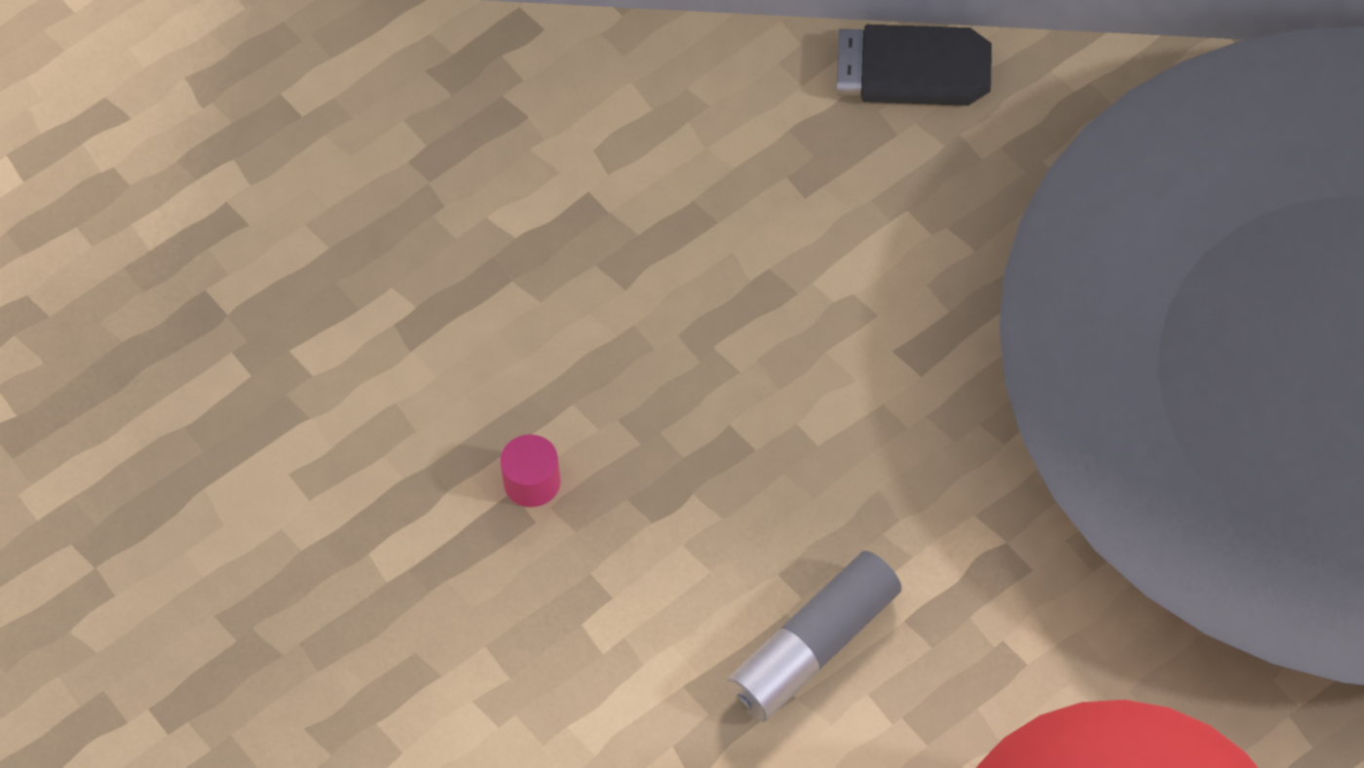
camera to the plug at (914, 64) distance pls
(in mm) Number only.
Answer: 882
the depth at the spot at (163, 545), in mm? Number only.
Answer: 820
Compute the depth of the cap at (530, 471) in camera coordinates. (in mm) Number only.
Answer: 814
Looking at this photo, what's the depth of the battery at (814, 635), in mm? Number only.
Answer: 787
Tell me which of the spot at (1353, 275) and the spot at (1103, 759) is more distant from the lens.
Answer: spot at (1353, 275)
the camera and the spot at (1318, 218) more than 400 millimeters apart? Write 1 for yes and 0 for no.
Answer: 1
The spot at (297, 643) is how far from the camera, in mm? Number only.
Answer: 805
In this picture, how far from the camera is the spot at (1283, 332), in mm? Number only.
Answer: 840
